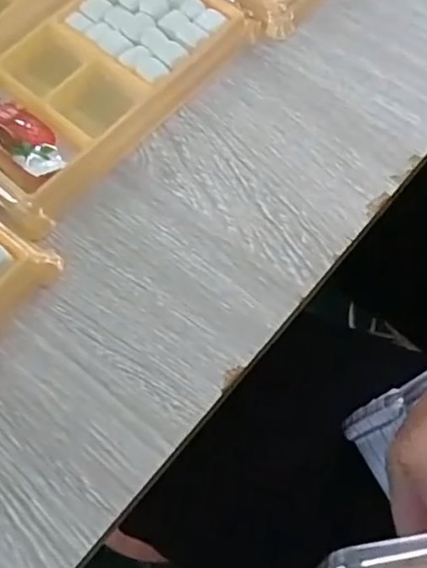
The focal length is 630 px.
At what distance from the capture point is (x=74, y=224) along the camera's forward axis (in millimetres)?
247

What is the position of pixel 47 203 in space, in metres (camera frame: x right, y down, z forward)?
(-0.064, -0.031, 0.242)

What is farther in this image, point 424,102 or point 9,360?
point 424,102

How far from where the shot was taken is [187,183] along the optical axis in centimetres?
25.0

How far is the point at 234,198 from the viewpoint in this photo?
0.246m

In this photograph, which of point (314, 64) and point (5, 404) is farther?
point (314, 64)

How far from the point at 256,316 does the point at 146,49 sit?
0.126 metres

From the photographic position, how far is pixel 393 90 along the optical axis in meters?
0.257

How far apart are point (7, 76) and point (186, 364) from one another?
0.148 meters

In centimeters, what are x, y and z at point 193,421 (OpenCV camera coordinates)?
(-0.7, 4.6, 21.6)

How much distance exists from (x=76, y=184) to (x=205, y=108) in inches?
2.50

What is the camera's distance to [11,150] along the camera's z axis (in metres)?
0.246

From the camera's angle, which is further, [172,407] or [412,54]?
[412,54]

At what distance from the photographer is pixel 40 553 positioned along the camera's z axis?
0.204 meters

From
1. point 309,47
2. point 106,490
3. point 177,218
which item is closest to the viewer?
point 106,490

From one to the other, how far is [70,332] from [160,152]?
0.082 m

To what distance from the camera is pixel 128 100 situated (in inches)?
10.19

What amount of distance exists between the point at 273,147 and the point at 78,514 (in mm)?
152

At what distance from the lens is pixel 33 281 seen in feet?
0.771

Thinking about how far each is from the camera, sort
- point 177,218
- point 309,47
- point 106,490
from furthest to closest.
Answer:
1. point 309,47
2. point 177,218
3. point 106,490

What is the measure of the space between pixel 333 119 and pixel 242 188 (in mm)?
50

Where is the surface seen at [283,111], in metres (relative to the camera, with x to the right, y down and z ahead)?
(0.029, -0.072, 0.259)

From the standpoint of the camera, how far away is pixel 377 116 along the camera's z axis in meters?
0.255
